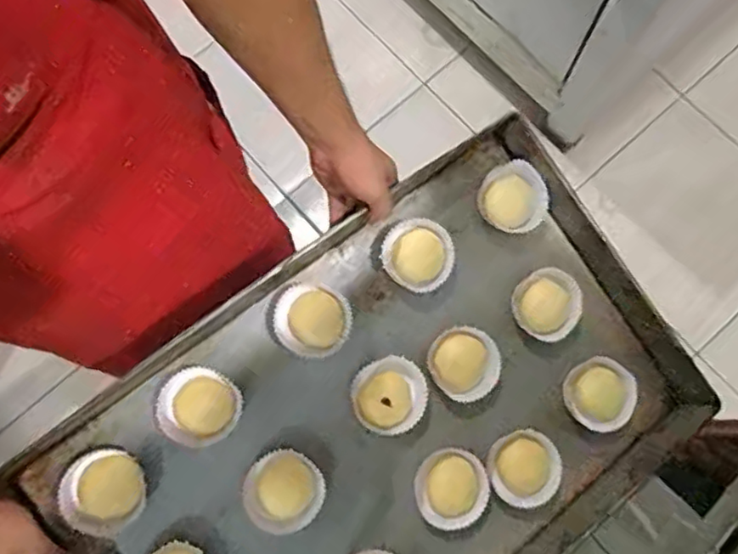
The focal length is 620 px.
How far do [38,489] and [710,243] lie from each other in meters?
1.379

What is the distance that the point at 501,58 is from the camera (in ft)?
4.036

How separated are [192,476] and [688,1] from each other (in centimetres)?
168.1

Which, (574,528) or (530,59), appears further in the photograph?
(530,59)

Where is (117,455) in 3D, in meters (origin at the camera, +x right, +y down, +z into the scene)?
(-0.255, 0.181, 0.628)

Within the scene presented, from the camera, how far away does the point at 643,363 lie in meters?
0.709

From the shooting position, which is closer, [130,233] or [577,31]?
[130,233]

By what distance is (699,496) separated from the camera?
65.2cm

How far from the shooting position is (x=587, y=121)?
1.448 meters

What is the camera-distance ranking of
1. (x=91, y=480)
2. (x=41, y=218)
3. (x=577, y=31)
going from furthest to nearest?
(x=577, y=31) > (x=41, y=218) > (x=91, y=480)

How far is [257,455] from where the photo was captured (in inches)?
25.72

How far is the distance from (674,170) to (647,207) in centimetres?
10.4

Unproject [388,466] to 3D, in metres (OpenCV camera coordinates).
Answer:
(0.021, 0.204, 0.669)

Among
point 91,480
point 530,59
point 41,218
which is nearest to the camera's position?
point 91,480

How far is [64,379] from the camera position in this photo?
1264 millimetres

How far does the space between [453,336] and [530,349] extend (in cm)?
10.5

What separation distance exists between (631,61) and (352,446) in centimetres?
114.2

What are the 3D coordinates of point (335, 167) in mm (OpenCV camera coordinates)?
(-32, -107, 606)

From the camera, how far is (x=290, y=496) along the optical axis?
2.091 ft

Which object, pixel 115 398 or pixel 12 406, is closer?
pixel 115 398

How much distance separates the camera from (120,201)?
71.3cm

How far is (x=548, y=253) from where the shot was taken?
0.734 m

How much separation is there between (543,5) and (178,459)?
0.903 m
